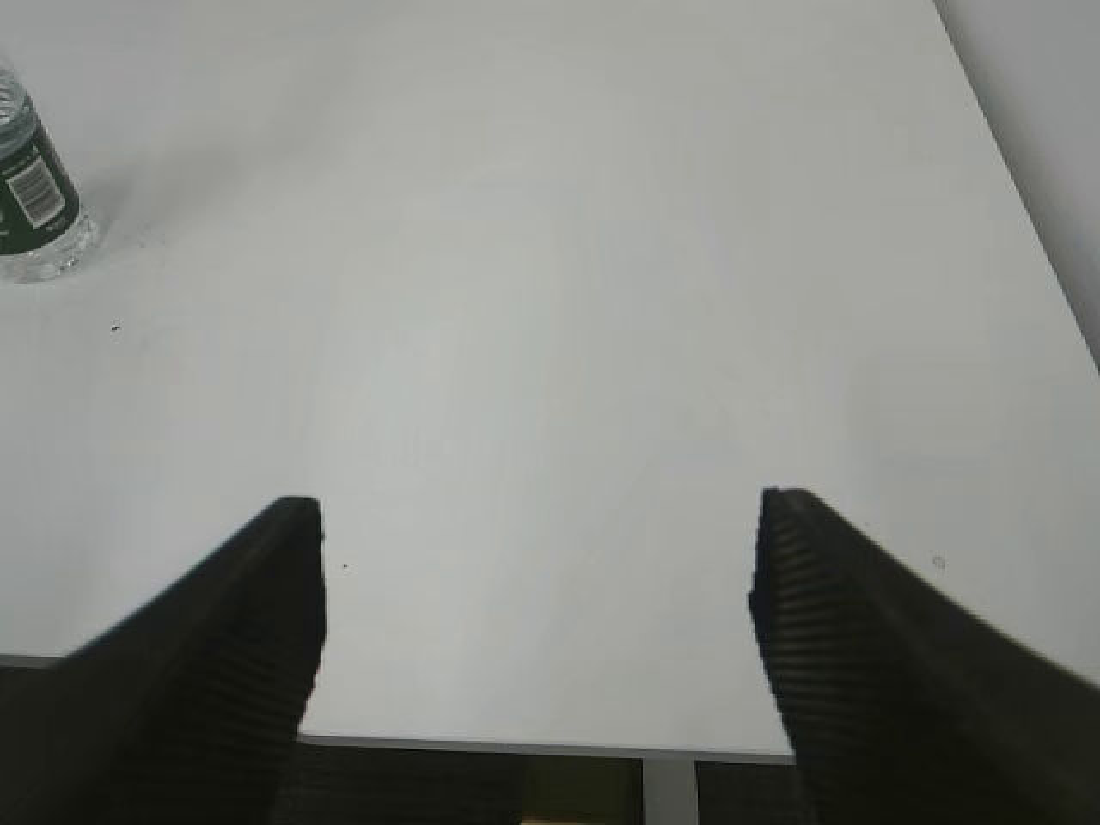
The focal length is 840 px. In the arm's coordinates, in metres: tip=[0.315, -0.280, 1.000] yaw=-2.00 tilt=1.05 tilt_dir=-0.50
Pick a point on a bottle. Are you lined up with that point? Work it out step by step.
Bottle: at (35, 191)
Where the gripper would land if lowered vertically: (470, 820)
Error right in the picture ≈ -0.216 m
Error up in the picture ≈ 0.265 m
Picture right, in the arm's axes = (cos(yaw), sin(yaw)) = (cos(-2.00), sin(-2.00)) = (-0.416, -0.909)
Picture up, in the arm's axes = (-sin(yaw), cos(yaw)) = (0.909, -0.416)
Move = error right × picture right + error up × picture up = -0.216 × (-0.416, -0.909) + 0.265 × (0.909, -0.416) = (0.331, 0.086) m
New position = tip + move = (0.315, -0.280) + (0.331, 0.086) = (0.646, -0.194) m
Length of the move = √(0.331² + 0.086²) = 0.342 m
Lined up (within 0.02 m)? 0.342 ≥ 0.02, so no
